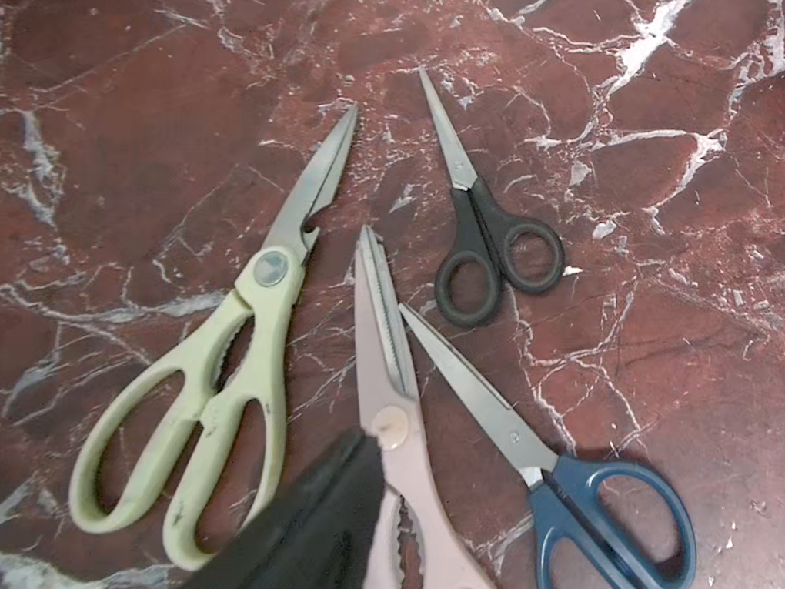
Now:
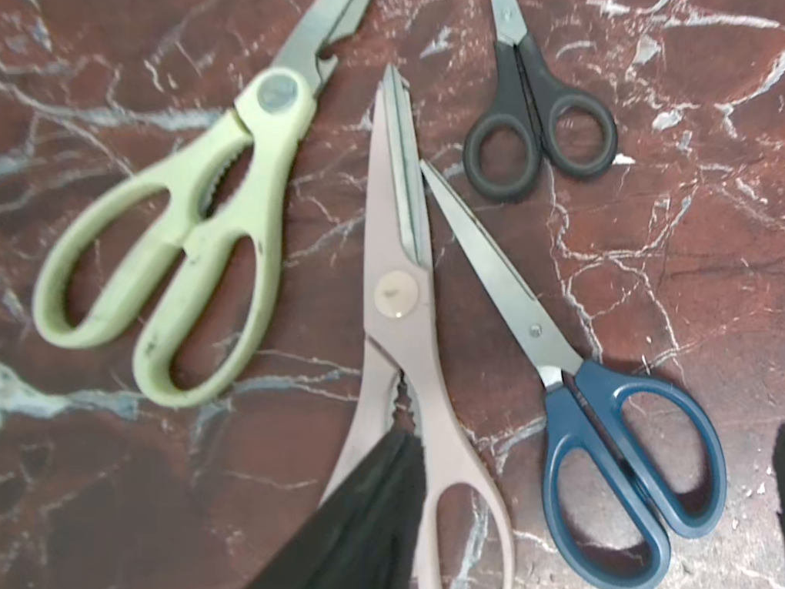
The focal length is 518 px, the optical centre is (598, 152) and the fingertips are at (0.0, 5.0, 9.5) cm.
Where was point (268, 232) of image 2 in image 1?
[273, 393]
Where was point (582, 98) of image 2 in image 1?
[530, 224]
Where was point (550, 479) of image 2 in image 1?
[542, 569]
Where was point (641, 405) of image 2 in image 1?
[615, 487]
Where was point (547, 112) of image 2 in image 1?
[502, 242]
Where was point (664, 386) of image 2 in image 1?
[632, 466]
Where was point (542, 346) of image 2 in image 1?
[522, 450]
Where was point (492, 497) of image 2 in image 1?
out of view
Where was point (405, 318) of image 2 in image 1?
[400, 448]
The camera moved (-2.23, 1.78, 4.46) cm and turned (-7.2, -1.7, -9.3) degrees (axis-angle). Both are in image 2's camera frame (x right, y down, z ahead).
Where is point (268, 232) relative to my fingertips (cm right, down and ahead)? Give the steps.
Same point in image 1: (273, 393)
Lens distortion: small, but non-square pixels can throw off triangulation
Depth ~ 19.7 cm
Right of the camera ~ -12.6 cm
Down from the camera ~ 2.9 cm
Offset = (right, down, depth) - fingertips = (-12.6, 2.9, 19.7) - (0.0, 5.0, 9.5) = (-12.6, -2.1, 10.2) cm
Would the fingertips close on that exact spot? no
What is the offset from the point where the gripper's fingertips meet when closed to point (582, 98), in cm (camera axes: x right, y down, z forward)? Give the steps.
Same point in image 1: (530, 224)
Lens distortion: small, but non-square pixels can throw off triangulation
Depth ~ 22.0 cm
Right of the camera = (x - centre x) * depth / focal length = (582 - 598) * 22.0 / 518 = -0.7 cm
Down from the camera = (y - centre y) * depth / focal length = (98 - 152) * 22.0 / 518 = -2.3 cm
Offset = (right, down, depth) - fingertips = (-0.7, -2.3, 22.0) - (0.0, 5.0, 9.5) = (-0.7, -7.3, 12.5) cm
Would the fingertips close on that exact spot? no
